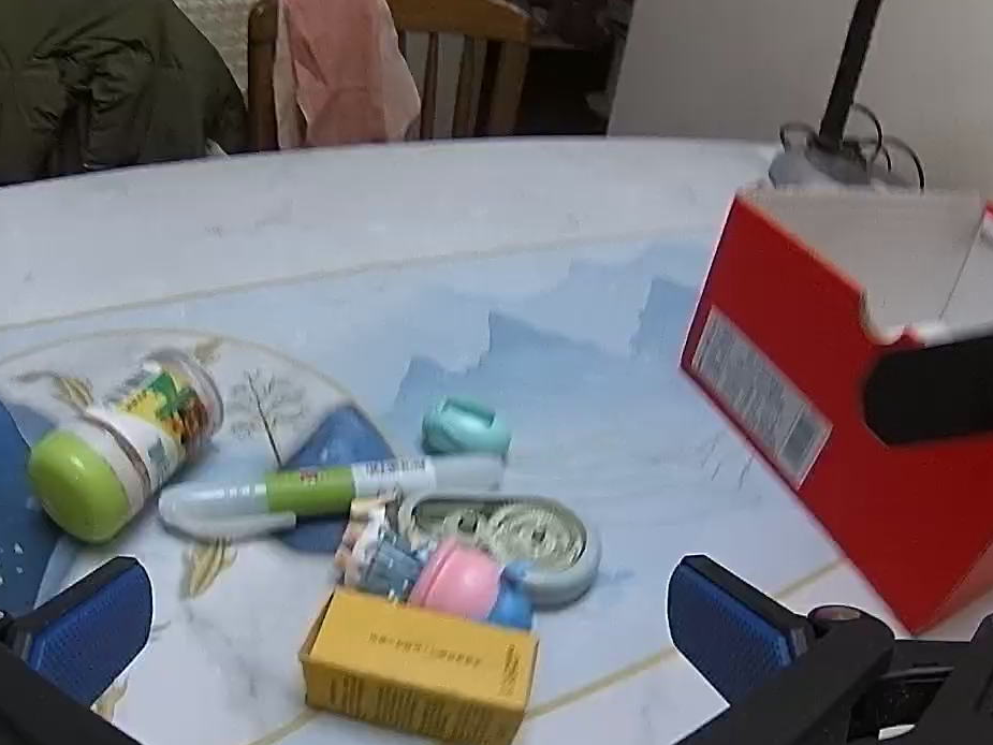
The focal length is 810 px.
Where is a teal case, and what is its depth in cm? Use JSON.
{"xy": [464, 426], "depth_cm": 34.7}
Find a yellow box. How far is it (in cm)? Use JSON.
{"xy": [422, 667], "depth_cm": 23.7}
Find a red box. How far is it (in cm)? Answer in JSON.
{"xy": [851, 452], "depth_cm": 32.1}
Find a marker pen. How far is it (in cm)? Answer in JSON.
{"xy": [327, 488], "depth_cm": 31.3}
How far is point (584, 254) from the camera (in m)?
0.531
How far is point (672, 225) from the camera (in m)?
0.585
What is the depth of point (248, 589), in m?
0.290
